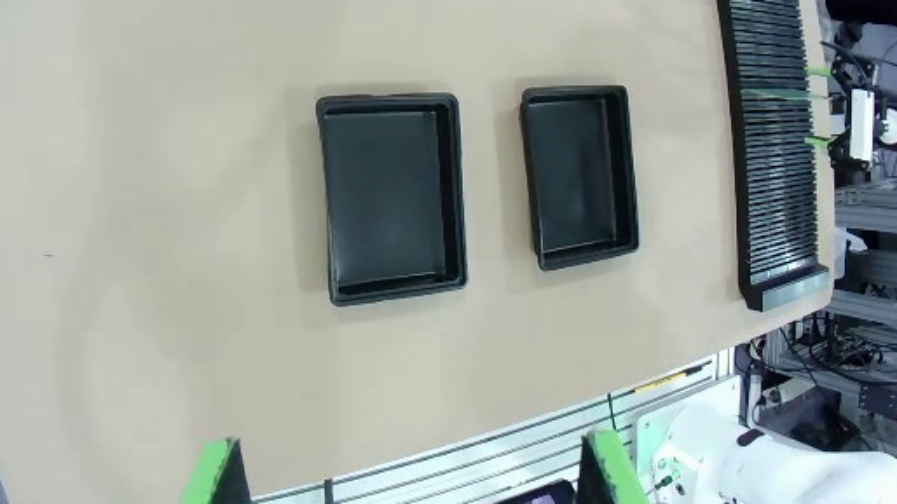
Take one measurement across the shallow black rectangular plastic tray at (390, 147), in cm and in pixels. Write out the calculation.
Actual span ≈ 18.8 cm
Opposite edges: (386, 96), (400, 296)
Apparent span = √((400 − 386)² + (296 − 96)²) = 200 px
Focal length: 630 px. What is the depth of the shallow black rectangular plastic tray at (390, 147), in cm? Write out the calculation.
Distance from the camera = focal length × actual span ÷ apparent span = 630 × 18.8 ÷ 200 = 59.2 cm
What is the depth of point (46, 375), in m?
0.511
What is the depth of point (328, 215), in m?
0.556
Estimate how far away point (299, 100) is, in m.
0.565
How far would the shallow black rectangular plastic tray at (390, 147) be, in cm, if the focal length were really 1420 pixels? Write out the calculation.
Distance from the camera = focal length × actual span ÷ apparent span = 1420 × 18.8 ÷ 200 = 133.5 cm
